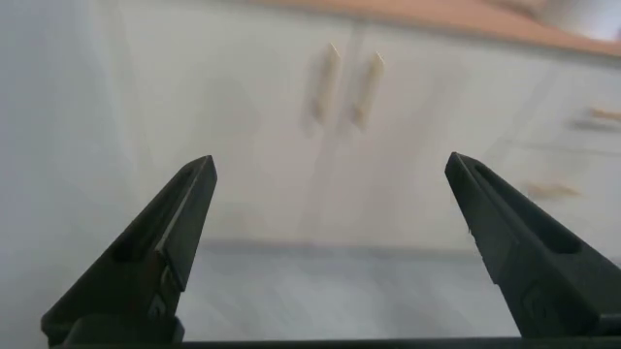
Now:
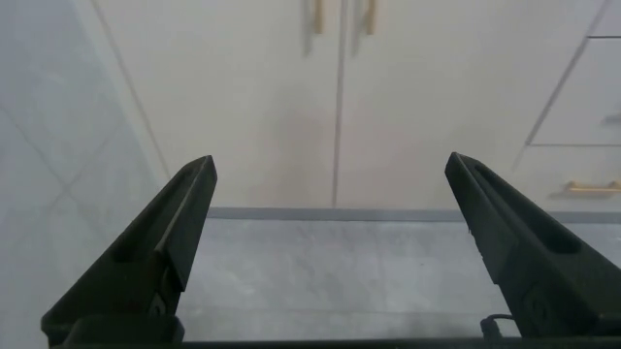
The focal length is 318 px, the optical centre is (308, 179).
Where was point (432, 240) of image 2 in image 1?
[382, 276]
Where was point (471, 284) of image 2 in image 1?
[411, 314]
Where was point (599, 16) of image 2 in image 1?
[513, 134]
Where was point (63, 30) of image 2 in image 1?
[97, 103]
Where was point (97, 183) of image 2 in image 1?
[105, 234]
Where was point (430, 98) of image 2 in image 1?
[396, 174]
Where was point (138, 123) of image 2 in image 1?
[140, 173]
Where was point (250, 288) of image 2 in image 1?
[229, 321]
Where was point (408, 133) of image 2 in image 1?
[375, 196]
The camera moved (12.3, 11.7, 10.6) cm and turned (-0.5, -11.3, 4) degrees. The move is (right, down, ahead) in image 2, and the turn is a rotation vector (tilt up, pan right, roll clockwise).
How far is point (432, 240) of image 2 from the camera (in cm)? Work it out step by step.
Match in image 1: (382, 276)
Lens distortion: small
Without the rotation = (382, 276) rotated by (0.5, 11.3, -4) degrees = (459, 272)
Shift in y = 272 - 240 = 32 px
Pixels from centre = 272 - 179 = 93 px
Depth = (focal length × move down - pixels from centre × move ahead) / shift = (318 × 11.7 - 93 × 10.6) / 32 = (3720.6 - 985.8) / 32 = 2734.8 / 32 = 85.5 cm
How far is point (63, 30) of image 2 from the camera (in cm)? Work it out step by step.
Match in image 1: (97, 103)
Lens distortion: small
Without the rotation = (97, 103) rotated by (0.5, 11.3, -4) degrees = (173, 119)
Shift in x = 173 - 63 = 110 px
Pixels from centre = 173 - 308 = -135 px
Depth = (focal length × move right - pixels from centre × move ahead) / shift = (318 × 12.3 - (-135) × 10.6) / 110 = (3911.4 - (-1431)) / 110 = 5342.4 / 110 = 48.6 cm
